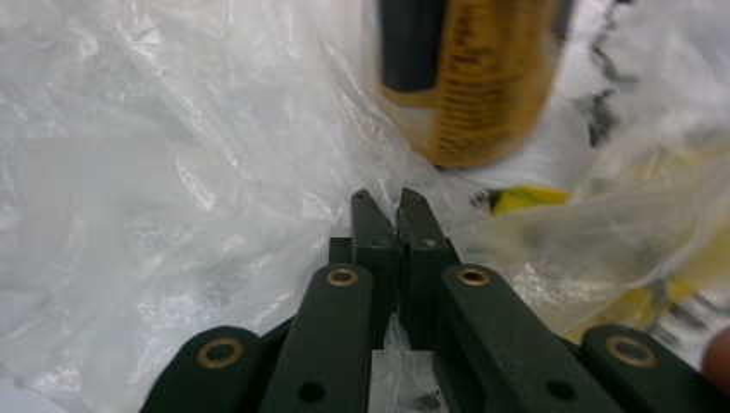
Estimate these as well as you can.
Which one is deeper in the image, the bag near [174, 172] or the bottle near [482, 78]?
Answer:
bag
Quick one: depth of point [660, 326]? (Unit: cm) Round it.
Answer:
8
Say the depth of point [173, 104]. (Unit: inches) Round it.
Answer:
5
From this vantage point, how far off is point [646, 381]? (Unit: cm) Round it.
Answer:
5
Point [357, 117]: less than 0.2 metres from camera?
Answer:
Yes.
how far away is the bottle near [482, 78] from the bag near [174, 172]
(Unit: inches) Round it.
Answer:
4
